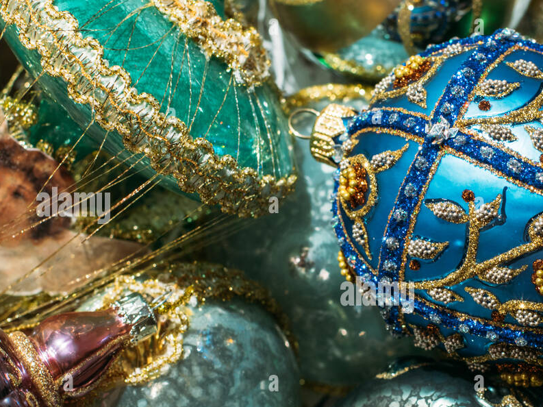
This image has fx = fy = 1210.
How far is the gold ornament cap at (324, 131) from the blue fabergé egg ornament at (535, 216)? Close to 6.0 cm.
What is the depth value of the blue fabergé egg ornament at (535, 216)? Looks like 26.2 cm.
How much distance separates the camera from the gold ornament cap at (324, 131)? It's 29.2 cm away.
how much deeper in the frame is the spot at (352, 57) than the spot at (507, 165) That's about 8.0 cm.
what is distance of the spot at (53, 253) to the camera Approximately 29.4 cm.
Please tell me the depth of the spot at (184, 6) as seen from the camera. 27.6 cm.
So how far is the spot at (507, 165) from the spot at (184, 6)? Approximately 8.2 cm.
